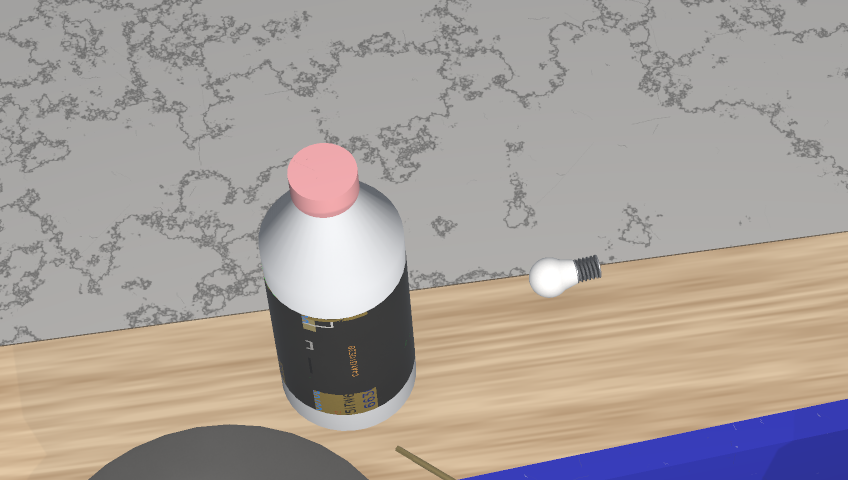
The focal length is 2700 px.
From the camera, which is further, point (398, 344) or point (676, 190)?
point (676, 190)

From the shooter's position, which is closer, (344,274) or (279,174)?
(344,274)

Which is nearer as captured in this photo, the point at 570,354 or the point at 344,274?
the point at 344,274

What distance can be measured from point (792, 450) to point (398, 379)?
0.934 ft

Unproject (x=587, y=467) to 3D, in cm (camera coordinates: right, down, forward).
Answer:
(6.1, 8.5, 100.4)

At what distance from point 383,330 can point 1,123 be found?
106.7 cm

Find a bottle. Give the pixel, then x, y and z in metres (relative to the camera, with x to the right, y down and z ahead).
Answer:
(338, 293), at (-0.037, 0.023, 1.173)

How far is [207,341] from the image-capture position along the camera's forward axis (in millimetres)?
1301

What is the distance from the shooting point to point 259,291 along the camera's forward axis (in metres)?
2.115

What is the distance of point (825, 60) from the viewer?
2.215 metres

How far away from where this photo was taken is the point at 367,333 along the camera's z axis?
1204mm

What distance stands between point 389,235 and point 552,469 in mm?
206

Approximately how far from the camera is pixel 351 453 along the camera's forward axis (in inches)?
49.75

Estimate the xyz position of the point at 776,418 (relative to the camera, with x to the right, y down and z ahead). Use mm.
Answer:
(132, 67, 1012)

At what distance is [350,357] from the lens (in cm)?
121.6

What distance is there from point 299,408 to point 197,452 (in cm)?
5.4

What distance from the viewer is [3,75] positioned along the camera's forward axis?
2244 mm

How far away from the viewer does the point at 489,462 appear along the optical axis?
1.258m
